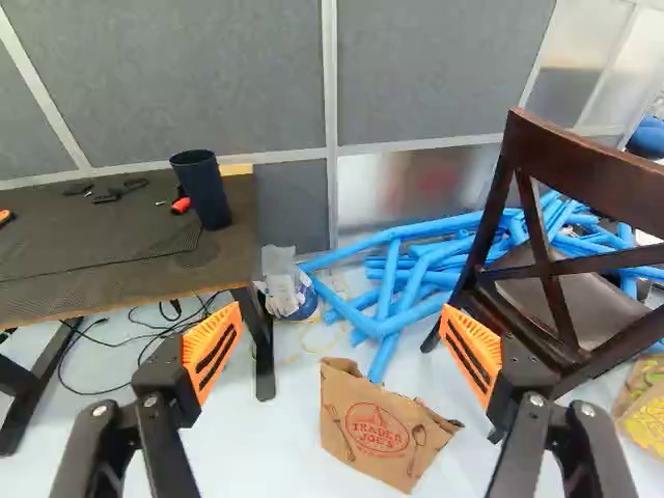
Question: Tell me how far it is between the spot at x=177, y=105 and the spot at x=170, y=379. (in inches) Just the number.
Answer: 37.3

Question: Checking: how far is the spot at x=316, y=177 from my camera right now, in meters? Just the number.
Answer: 1.029

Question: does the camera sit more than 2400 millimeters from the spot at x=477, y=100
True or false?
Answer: false

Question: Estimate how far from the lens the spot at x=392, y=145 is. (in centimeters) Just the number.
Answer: 101.5

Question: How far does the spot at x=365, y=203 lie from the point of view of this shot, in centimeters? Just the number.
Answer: 118.2

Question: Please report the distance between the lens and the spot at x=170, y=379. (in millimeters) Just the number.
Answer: 113

